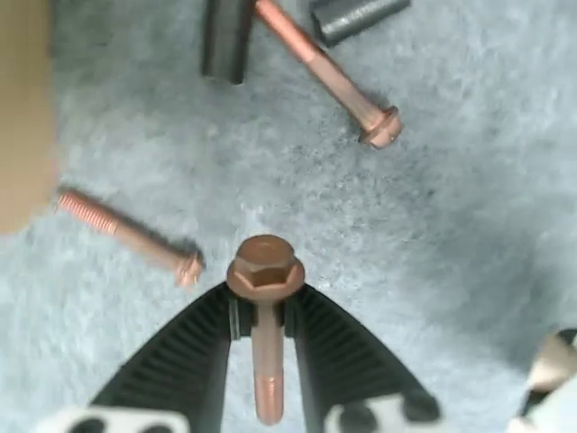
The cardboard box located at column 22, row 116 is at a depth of 15.8 centimeters.
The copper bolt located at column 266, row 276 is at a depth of 10.7 centimeters.
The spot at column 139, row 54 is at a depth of 17.1 centimeters.
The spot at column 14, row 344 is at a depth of 23.3 centimeters.
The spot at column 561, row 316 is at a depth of 21.5 centimeters.
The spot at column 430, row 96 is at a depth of 17.5 centimeters.
